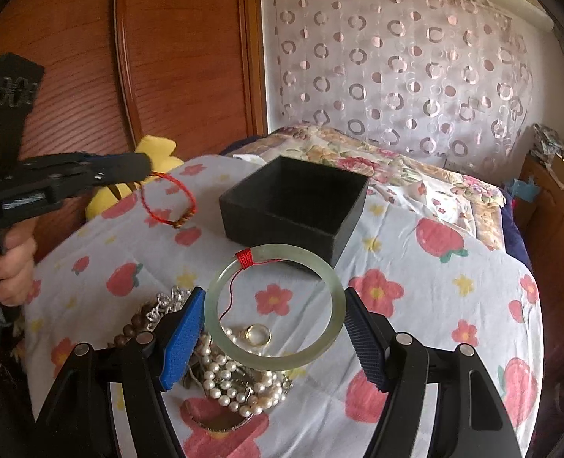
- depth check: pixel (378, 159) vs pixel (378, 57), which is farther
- Pixel (378, 57)
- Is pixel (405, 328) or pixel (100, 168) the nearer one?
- Pixel (100, 168)
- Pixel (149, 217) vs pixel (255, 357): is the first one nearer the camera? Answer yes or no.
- No
